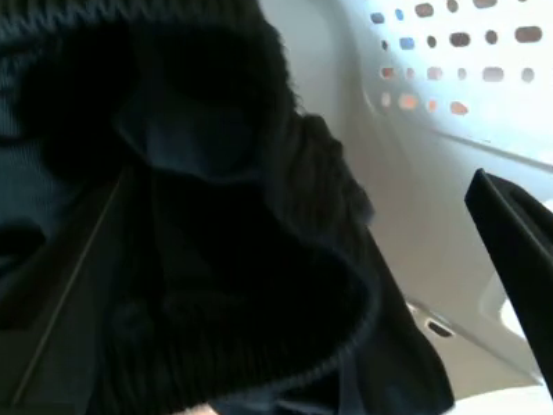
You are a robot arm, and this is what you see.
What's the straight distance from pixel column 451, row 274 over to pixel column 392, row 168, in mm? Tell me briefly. Straight line: 141 millimetres.
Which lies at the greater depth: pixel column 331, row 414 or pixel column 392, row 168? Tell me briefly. Pixel column 392, row 168, it's more distant.
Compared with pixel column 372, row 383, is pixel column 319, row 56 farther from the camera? yes
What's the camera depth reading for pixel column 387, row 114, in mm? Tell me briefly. Roughly 500 millimetres from the viewpoint.
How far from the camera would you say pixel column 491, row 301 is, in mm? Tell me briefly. It's about 355 millimetres away.
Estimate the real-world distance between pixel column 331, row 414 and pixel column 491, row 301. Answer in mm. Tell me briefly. ~169 millimetres
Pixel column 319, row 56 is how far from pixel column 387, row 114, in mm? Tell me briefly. Around 100 millimetres.
